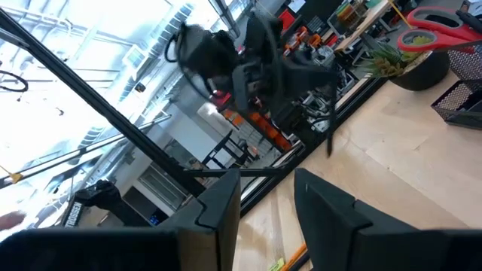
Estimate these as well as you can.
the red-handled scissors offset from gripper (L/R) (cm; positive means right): 26.1
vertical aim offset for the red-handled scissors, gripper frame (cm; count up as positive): 8.0
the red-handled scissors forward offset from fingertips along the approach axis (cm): 26.3
